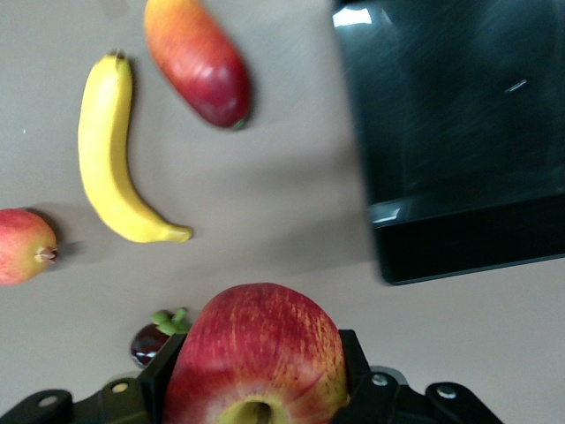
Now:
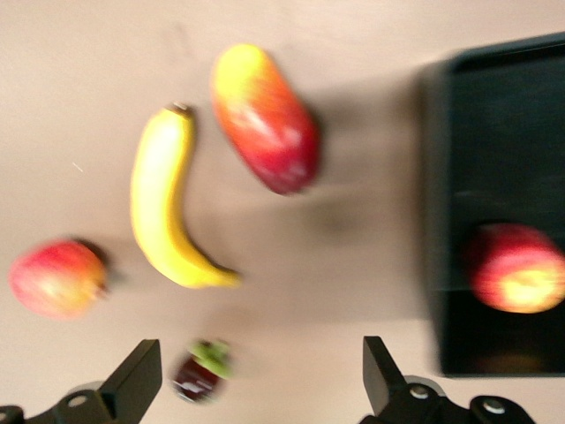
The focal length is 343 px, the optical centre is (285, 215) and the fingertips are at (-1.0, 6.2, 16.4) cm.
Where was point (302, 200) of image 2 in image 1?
[242, 140]
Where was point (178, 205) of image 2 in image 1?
[122, 155]
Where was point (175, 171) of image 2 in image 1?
[115, 116]
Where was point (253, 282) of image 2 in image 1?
[206, 236]
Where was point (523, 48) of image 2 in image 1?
out of view
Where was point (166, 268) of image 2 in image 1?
[117, 224]
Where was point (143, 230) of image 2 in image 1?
[90, 182]
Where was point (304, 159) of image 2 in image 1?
[234, 88]
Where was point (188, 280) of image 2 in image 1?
[140, 235]
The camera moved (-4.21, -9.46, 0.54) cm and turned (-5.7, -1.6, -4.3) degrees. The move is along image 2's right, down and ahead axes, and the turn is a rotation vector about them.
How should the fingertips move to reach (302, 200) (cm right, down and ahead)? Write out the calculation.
Match in image 1: (242, 140)
Lens distortion: small
Without the rotation = (242, 140) rotated by (5.7, 1.6, 4.3) degrees = (258, 101)
Shift in y = 101 - 200 = -99 px
Pixels from centre = 101 - 215 = -114 px
Depth = (focal length * move down - pixels from centre * move ahead) / shift = (343 * (-9.46) - (-114) * 0.54) / (-99) = (-3244.78 - (-61.56)) / (-99) = -3183.22 / (-99) = 32.2 cm
Right of the camera = (x - centre x) * depth / focal length = (302 - 285) * 32.2 / 343 = 1.6 cm
Down from the camera = (y - centre y) * depth / focal length = (200 - 215) * 32.2 / 343 = -1.4 cm
Offset = (right, down, depth) - fingertips = (1.6, -1.4, 32.2) - (-1.0, 6.2, 16.4) = (2.6, -7.6, 15.8) cm
Between the fingers? no
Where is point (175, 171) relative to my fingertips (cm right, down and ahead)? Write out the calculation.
Match in image 1: (115, 116)
Lens distortion: small
Without the rotation = (115, 116) rotated by (5.7, 1.6, 4.3) degrees = (130, 67)
Shift in y = 67 - 171 = -104 px
Pixels from centre = 67 - 215 = -148 px
Depth = (focal length * move down - pixels from centre * move ahead) / shift = (343 * (-9.46) - (-148) * 0.54) / (-104) = (-3244.78 - (-79.92)) / (-104) = -3164.86 / (-104) = 30.4 cm
Right of the camera = (x - centre x) * depth / focal length = (175 - 285) * 30.4 / 343 = -9.7 cm
Down from the camera = (y - centre y) * depth / focal length = (171 - 215) * 30.4 / 343 = -3.9 cm
Offset = (right, down, depth) - fingertips = (-9.7, -3.9, 30.4) - (-1.0, 6.2, 16.4) = (-8.7, -10.1, 14.0) cm
Between the fingers? no
